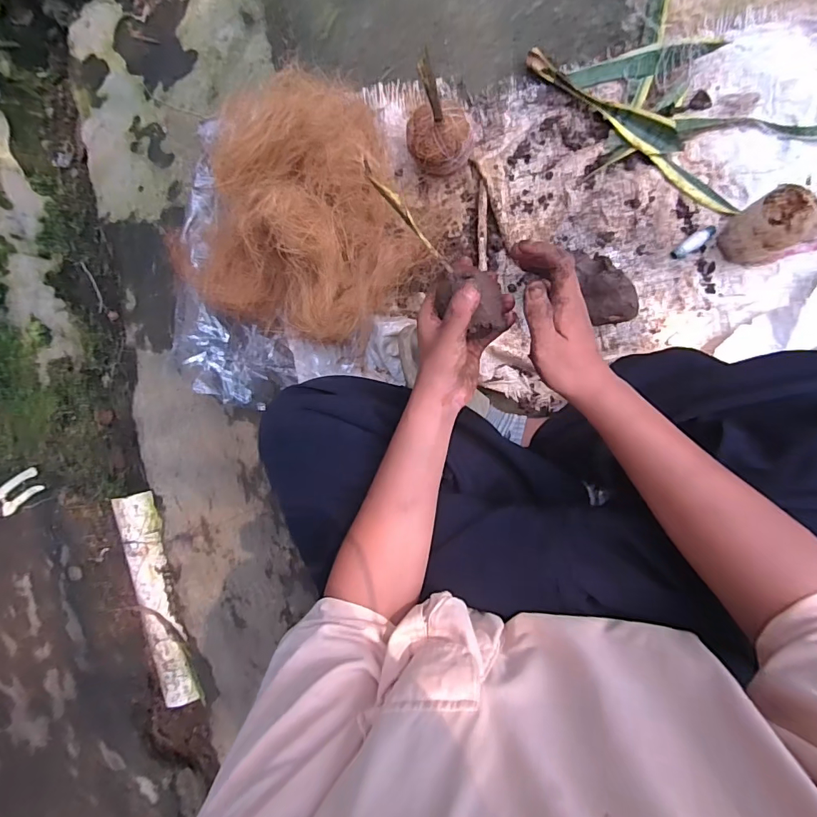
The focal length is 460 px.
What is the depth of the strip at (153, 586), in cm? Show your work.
Edge pixels: (131, 495), (185, 705)
Physical size ≈ 37.9 cm
Apparent size = √((185 - 131)² + (705 - 495)²) = 217 px
Depth = focal length · physical size / apparent size = 460 · 37.9 / 217 = 80.3 cm
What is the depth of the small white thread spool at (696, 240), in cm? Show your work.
Edge pixels: (674, 259), (715, 227)
Physical size ≈ 7.2 cm
Apparent size = √((715 - 674)² + (259 - 227)²) = 52 px
Depth = focal length · physical size / apparent size = 460 · 7.2 / 52 = 63.7 cm
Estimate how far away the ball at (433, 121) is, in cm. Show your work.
Edge pixels: (425, 49), (439, 177)
Physical size ≈ 16.8 cm
Apparent size = √((439 - 425)² + (177 - 49)²) = 129 px
Depth = focal length · physical size / apparent size = 460 · 16.8 / 129 = 59.9 cm
